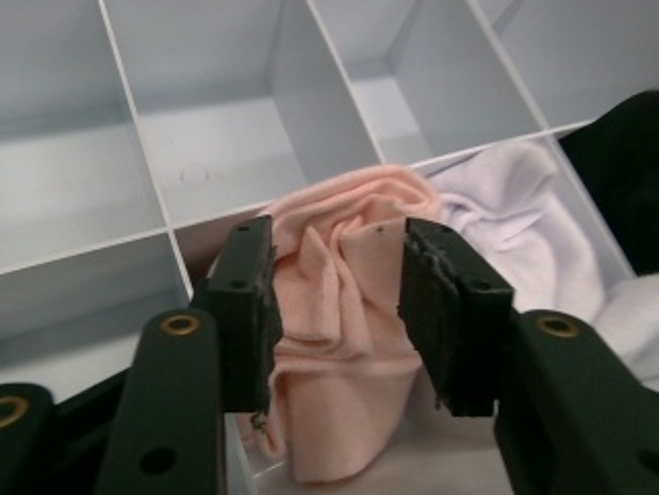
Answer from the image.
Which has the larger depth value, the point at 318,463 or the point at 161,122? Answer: point at 161,122
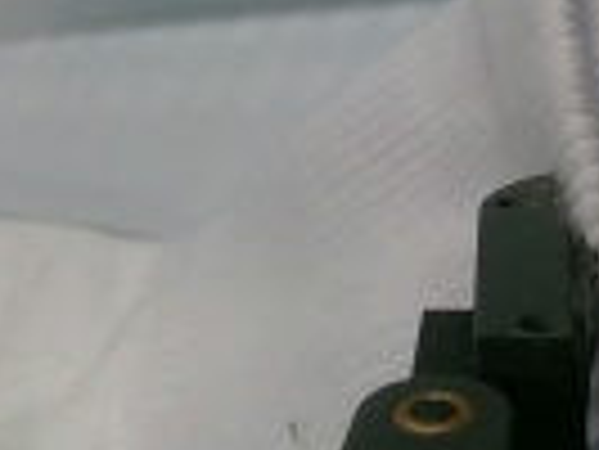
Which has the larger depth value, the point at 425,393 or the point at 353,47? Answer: point at 353,47
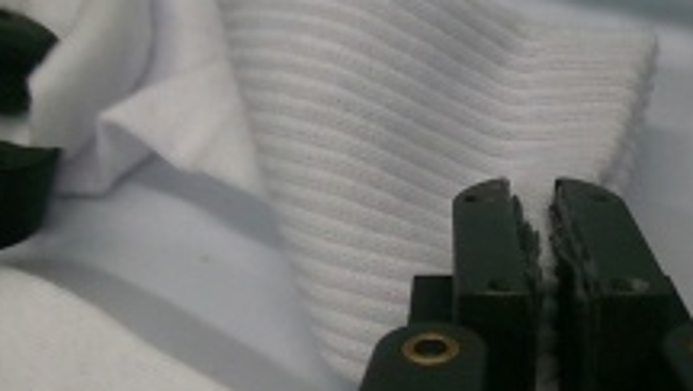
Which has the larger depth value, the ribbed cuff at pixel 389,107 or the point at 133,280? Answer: point at 133,280
